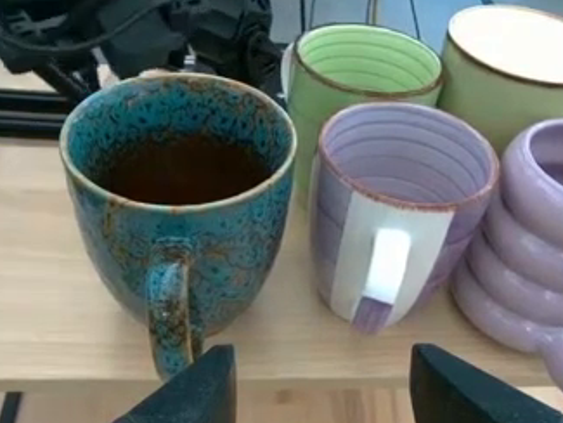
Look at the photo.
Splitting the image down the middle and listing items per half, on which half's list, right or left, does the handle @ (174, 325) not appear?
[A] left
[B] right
[B]
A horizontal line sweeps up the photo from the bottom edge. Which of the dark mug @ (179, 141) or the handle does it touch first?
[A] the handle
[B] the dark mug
[A]
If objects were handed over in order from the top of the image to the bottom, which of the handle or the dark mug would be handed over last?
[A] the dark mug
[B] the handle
[B]
